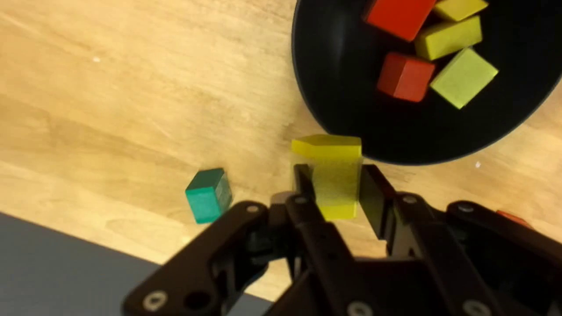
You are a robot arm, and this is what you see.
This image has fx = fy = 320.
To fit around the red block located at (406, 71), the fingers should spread 0.036 m.
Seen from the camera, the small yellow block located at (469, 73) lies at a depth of 0.225 m.
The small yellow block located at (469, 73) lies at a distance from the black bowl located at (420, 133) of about 0.052 m.
